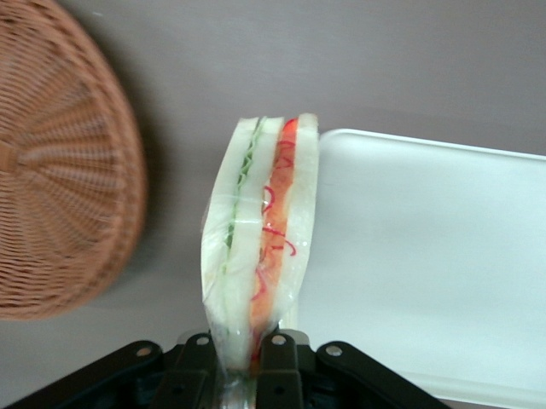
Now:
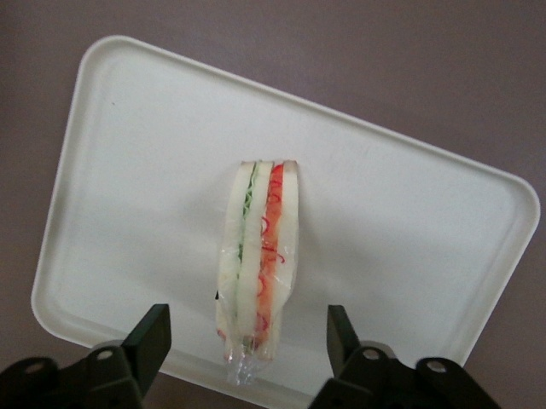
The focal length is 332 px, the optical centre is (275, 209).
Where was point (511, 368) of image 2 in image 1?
out of view
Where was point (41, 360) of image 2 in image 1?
on the gripper
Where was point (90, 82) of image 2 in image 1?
hidden
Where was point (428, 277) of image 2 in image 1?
out of view
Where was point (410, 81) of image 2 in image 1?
out of view
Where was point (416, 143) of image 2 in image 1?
out of view
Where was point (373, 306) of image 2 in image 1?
out of view
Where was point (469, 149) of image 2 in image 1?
out of view
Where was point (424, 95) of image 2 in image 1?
out of view
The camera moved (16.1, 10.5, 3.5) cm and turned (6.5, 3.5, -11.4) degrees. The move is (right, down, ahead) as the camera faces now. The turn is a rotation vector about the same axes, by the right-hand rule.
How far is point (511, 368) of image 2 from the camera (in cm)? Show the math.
Same point in image 1: out of view, so can't triangulate
Depth: about 29.1 cm
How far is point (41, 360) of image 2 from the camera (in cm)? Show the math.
Same point in image 1: it moves with the camera, so can't triangulate
Depth: about 10.5 cm
